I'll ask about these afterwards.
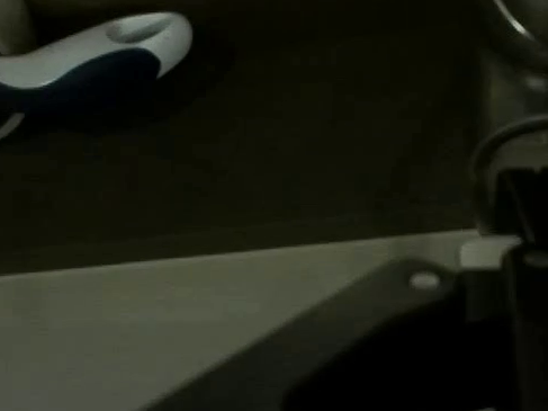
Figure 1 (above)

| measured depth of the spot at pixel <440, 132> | 14.6 in |
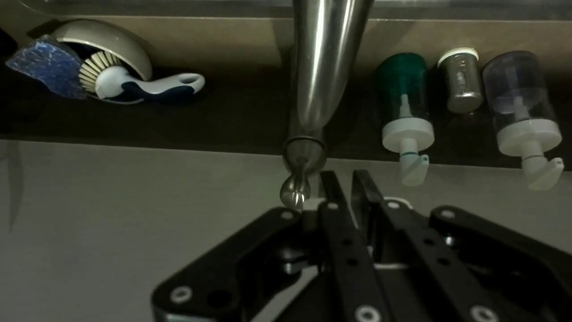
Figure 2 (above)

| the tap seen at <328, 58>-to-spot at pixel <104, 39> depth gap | 8.5 in |
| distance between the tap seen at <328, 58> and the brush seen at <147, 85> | 13.1 in |
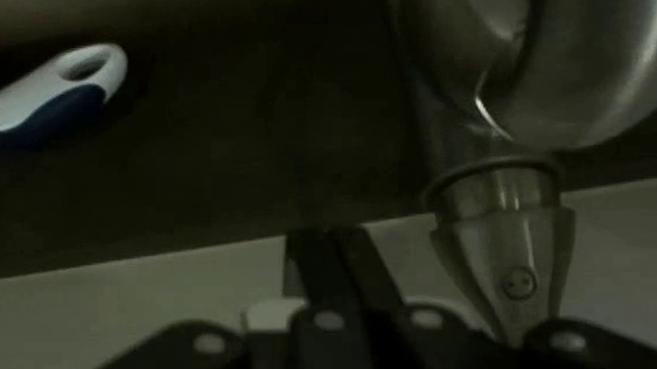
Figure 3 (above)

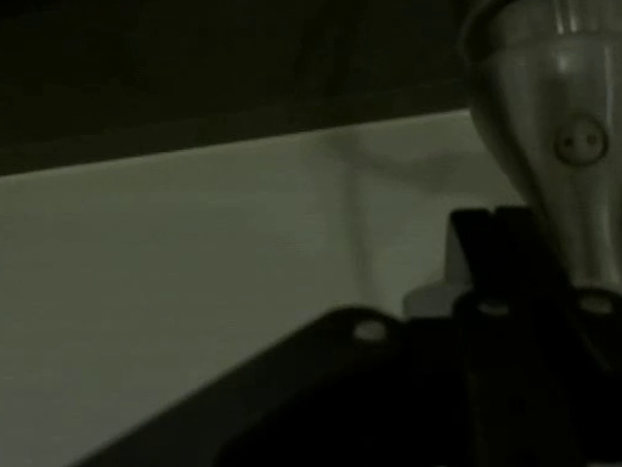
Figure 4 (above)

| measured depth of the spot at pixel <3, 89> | 14.5 in |
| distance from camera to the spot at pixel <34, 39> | 14.5 in |
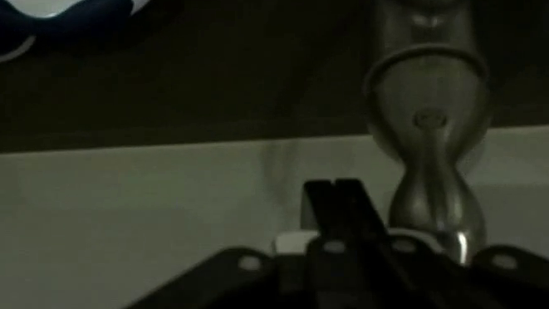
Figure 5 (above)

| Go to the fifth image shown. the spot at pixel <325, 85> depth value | 15.0 in |
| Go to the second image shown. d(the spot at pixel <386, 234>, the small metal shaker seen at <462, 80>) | 13.5 in |
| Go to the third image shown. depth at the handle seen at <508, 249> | 11.8 in |
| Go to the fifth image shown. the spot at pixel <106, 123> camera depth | 15.8 in |
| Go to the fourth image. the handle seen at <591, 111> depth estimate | 7.3 in |
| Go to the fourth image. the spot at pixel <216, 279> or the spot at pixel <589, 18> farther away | the spot at pixel <216, 279> |
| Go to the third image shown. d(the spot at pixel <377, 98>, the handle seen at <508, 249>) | 6.6 in |
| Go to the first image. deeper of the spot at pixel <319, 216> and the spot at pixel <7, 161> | the spot at pixel <7, 161> |
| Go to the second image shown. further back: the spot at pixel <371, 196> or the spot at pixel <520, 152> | the spot at pixel <520, 152> |
